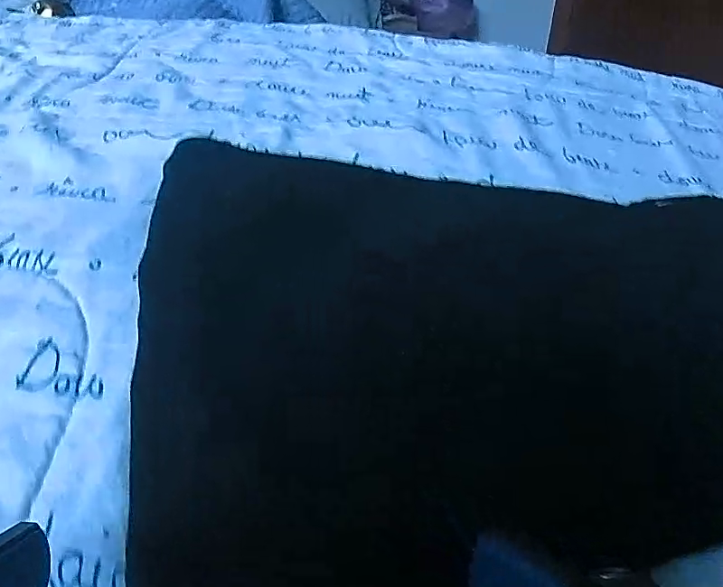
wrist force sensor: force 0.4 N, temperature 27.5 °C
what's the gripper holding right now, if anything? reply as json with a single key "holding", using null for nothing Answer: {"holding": null}
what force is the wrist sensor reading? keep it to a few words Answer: 0.4 N
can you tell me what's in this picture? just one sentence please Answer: a big piece of black fabric is lying on a pale, bluish-looking cover printed with cursive writing, with some blurry items and a brown panel in the background.
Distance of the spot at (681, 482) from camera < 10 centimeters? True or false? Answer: False
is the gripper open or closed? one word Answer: open
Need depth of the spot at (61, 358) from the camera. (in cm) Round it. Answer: 22 centimeters
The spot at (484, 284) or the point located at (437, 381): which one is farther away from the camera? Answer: The spot at (484, 284)
